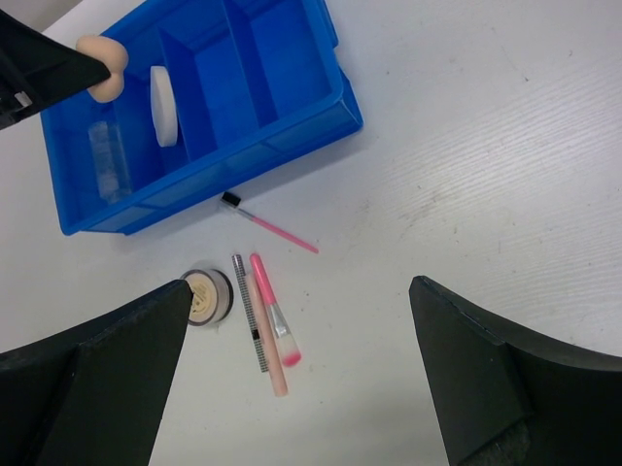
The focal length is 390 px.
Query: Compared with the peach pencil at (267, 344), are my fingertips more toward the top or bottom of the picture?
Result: Top.
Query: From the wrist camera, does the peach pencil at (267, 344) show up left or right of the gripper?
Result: Left.
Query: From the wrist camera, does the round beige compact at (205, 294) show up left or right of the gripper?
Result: Left.
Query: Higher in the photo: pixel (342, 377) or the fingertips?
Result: The fingertips.
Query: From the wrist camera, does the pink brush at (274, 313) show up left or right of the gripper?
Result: Left.
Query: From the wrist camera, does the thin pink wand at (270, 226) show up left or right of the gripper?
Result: Left.
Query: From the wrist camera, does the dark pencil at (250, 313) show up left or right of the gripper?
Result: Left.
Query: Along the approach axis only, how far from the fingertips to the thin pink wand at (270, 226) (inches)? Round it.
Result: Approximately 8 inches.
